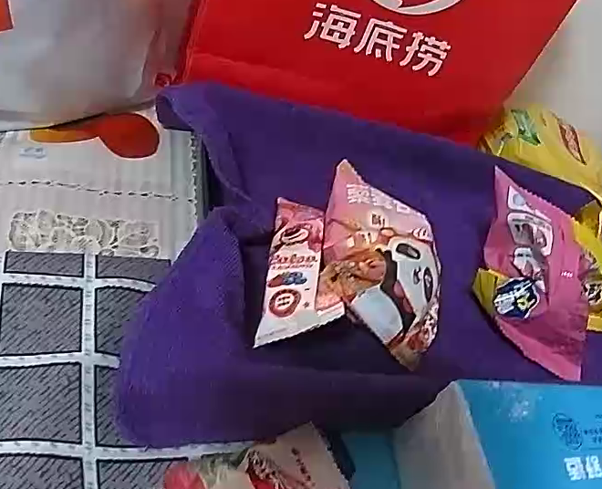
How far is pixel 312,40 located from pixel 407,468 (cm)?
Roughly 26.0 centimeters.
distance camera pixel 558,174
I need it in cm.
About 44.7 centimeters from the camera.
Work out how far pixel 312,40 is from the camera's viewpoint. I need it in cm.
It's 34.4 centimeters away.
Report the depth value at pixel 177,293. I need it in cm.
Roughly 21.2 centimeters.
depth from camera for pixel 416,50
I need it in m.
Around 0.356 meters.
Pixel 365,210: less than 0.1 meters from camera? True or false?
False.
